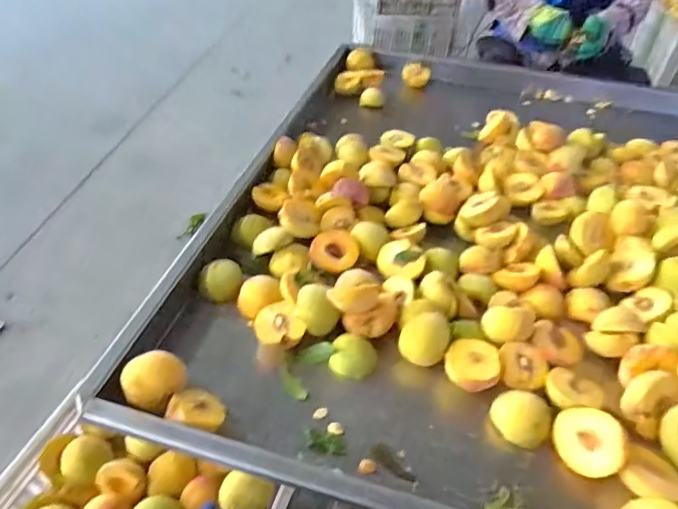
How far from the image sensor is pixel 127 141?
74.12 inches

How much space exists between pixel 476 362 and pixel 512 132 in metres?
0.608

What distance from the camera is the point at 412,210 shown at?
815mm

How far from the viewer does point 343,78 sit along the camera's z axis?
3.972 ft

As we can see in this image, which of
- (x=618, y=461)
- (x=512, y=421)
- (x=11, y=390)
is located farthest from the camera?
(x=11, y=390)

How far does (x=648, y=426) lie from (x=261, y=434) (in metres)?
0.434

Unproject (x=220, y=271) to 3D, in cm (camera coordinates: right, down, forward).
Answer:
(-16.7, 2.4, 69.8)

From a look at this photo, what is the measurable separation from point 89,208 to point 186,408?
104.6 centimetres

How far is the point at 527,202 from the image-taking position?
34.54 inches

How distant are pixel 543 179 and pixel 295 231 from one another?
0.460 metres

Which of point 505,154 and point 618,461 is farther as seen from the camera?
point 505,154

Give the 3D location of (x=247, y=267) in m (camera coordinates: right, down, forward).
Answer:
(-0.149, 0.020, 0.800)

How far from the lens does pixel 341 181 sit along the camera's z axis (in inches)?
32.18

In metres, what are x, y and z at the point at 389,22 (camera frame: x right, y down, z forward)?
(0.219, -1.002, 2.131)

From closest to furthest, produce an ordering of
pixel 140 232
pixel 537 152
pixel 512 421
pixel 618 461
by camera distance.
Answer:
pixel 618 461, pixel 512 421, pixel 537 152, pixel 140 232

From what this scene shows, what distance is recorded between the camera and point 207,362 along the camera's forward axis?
63.5cm

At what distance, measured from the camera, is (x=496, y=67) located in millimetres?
1434

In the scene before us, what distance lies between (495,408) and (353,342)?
18.4cm

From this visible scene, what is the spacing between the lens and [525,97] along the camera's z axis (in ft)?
4.014

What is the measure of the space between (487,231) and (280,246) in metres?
0.323

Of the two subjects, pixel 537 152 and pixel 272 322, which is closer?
pixel 272 322

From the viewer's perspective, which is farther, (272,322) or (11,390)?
(11,390)

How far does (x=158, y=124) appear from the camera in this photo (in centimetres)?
203.6
